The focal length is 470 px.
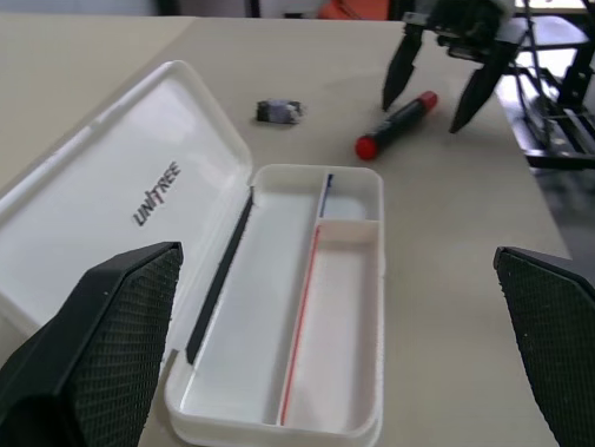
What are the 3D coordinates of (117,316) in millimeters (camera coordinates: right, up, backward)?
(-27, -14, -70)

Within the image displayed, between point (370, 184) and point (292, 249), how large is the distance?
7.6 centimetres

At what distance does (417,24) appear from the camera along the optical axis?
1.146 feet

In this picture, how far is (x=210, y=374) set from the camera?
204mm

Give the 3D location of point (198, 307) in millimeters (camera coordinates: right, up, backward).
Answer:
(-48, -41, -226)

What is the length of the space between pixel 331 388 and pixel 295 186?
154 mm

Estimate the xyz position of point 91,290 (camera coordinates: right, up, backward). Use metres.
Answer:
(-0.032, -0.010, -0.072)

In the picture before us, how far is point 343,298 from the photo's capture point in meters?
0.236

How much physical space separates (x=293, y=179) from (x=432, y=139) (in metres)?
0.128

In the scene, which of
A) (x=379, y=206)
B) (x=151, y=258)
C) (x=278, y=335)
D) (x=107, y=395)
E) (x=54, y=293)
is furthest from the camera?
(x=379, y=206)

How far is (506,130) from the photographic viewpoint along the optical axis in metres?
0.381

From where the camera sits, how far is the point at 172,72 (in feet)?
0.911

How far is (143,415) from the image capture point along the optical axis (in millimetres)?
79

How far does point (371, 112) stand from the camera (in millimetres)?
415

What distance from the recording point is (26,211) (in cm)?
16.7

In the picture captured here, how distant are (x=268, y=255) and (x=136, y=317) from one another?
0.192 metres

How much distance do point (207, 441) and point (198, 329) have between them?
55mm

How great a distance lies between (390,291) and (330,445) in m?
0.095

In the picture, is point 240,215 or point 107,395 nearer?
point 107,395

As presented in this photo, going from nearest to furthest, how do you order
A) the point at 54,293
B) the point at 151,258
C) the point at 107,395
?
the point at 107,395
the point at 151,258
the point at 54,293

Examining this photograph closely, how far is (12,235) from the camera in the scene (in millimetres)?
158

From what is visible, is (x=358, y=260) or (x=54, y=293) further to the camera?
(x=358, y=260)

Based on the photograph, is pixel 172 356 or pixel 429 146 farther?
pixel 429 146
